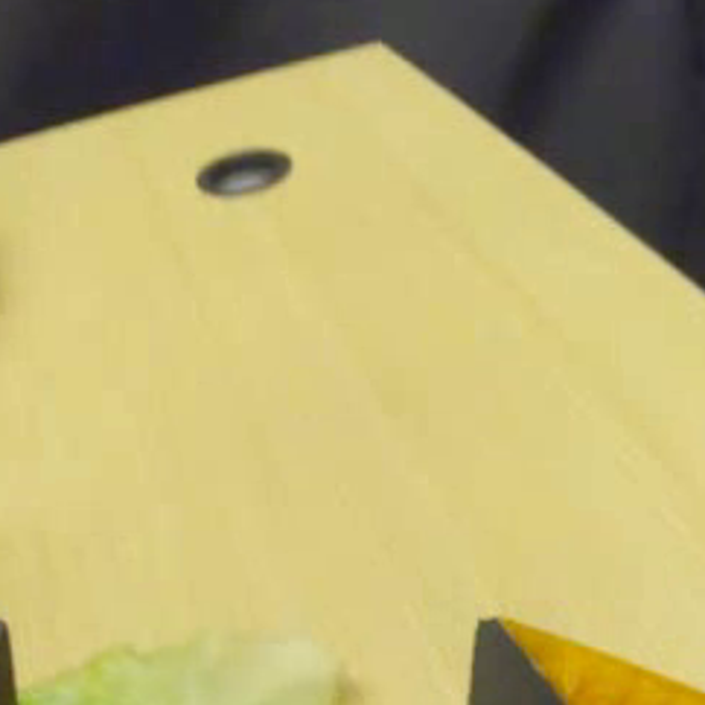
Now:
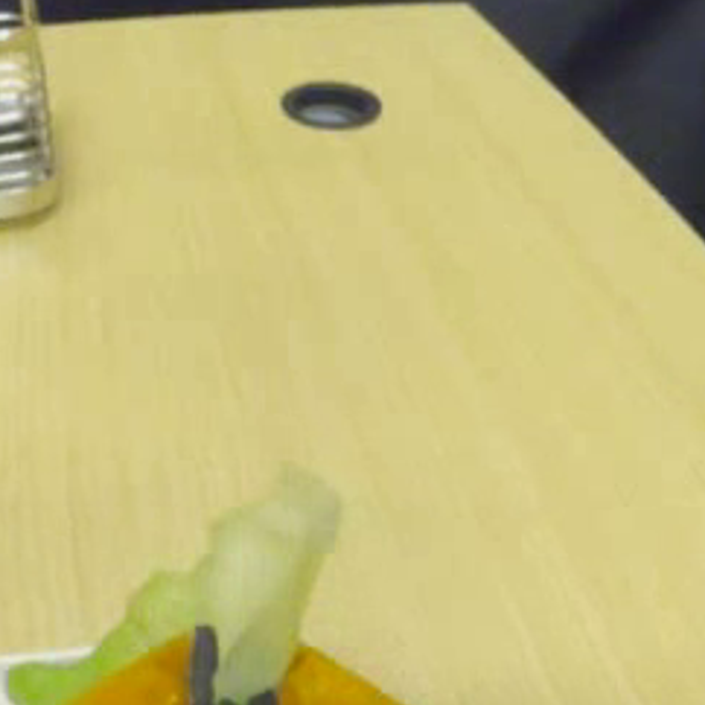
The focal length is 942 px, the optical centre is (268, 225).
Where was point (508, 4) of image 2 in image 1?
[431, 34]
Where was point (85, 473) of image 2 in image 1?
[21, 554]
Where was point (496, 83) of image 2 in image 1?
[406, 116]
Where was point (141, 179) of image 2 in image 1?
[63, 278]
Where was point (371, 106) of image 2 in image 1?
[282, 165]
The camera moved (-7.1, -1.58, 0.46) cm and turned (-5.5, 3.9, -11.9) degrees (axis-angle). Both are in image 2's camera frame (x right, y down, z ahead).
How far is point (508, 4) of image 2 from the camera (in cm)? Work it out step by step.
In image 1: (431, 34)
Lens distortion: too large to triangulate
Depth ≈ 85.4 cm
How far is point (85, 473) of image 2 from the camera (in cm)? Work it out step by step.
In image 1: (21, 554)
Lens distortion: too large to triangulate
Depth ≈ 31.4 cm
